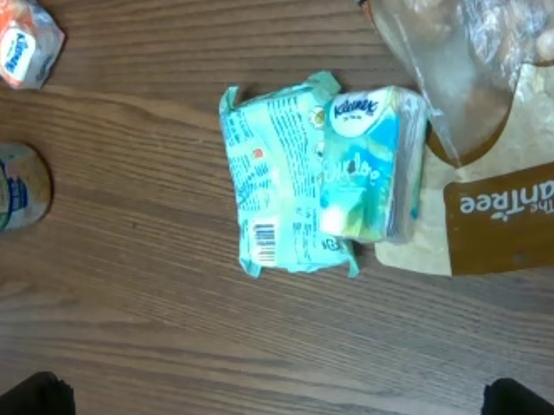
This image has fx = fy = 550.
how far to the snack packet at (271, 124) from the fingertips ~22.4 cm
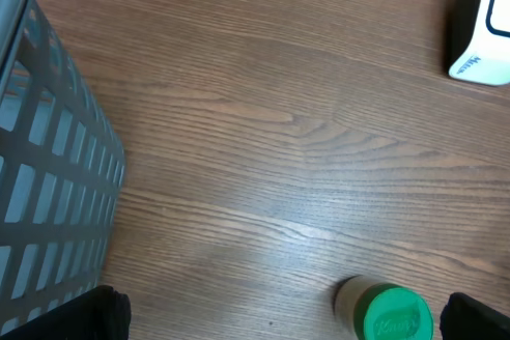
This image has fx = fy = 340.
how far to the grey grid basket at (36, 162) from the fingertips ~13.5 cm
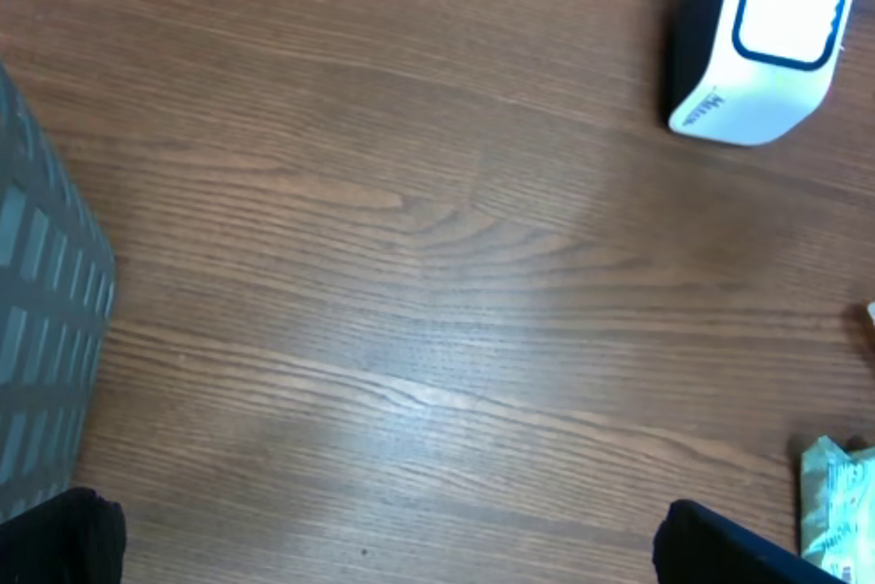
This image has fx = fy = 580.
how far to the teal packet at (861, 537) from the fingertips ~44.2 cm
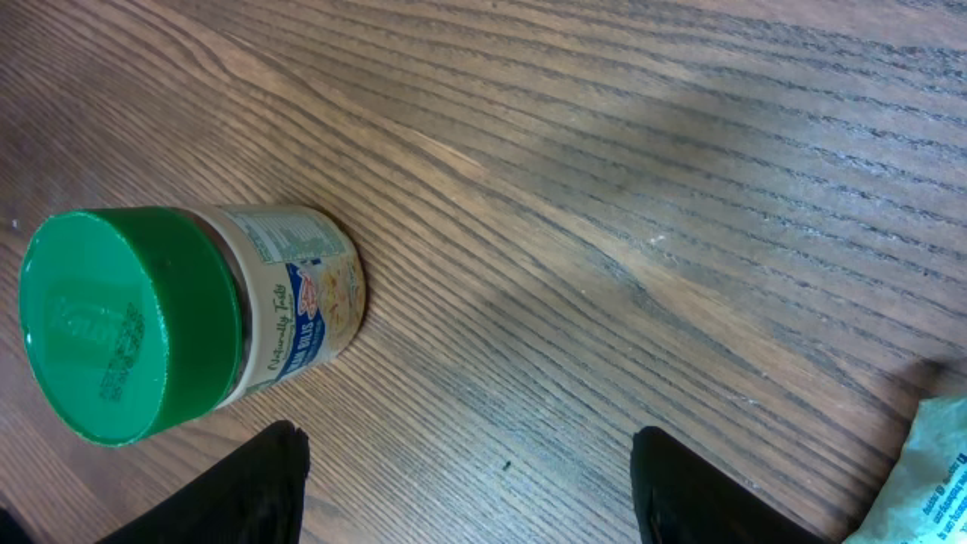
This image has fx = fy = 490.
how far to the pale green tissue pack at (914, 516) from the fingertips ~10.5 cm
